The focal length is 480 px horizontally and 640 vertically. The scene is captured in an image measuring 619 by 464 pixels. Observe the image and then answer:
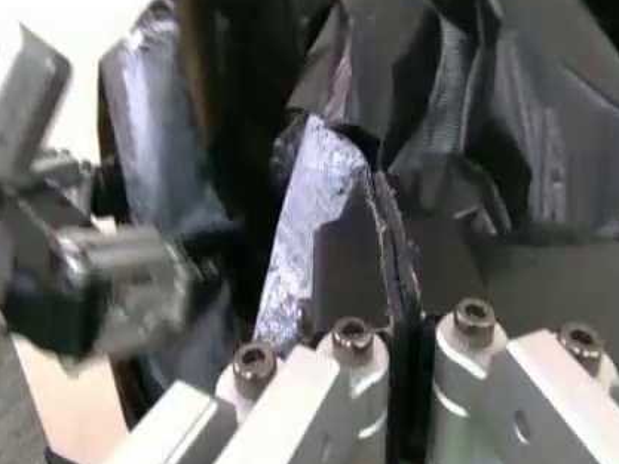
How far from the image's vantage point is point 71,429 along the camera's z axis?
74.3cm

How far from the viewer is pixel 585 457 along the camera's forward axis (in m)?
0.064

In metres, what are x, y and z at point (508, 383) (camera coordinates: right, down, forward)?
(0.033, 0.019, 0.081)

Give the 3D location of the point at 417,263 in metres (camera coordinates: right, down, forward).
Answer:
(0.025, 0.005, 0.110)

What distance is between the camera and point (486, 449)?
93 mm

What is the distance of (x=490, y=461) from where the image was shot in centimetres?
9.3

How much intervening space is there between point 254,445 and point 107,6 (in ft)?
1.341

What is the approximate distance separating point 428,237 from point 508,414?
0.041 metres

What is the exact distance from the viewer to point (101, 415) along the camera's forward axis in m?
0.686

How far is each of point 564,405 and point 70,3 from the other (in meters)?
0.463

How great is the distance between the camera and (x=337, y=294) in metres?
0.104

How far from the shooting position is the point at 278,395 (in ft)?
0.251

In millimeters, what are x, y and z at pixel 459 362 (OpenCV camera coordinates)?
(28, 18, 89)

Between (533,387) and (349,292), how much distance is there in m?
0.041

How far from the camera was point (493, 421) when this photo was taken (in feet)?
0.285

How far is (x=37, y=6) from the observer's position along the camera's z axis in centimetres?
44.2
